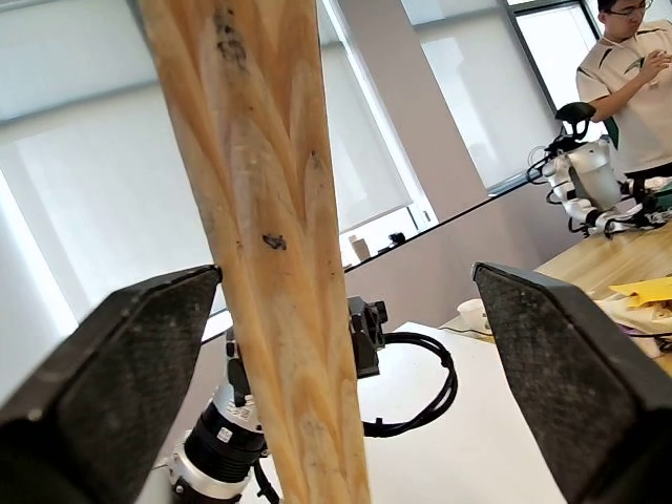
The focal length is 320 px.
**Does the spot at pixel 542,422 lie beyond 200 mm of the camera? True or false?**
false

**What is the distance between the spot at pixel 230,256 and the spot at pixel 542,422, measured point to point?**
Somewhere around 91 mm.

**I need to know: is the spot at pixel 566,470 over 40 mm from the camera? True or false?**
true

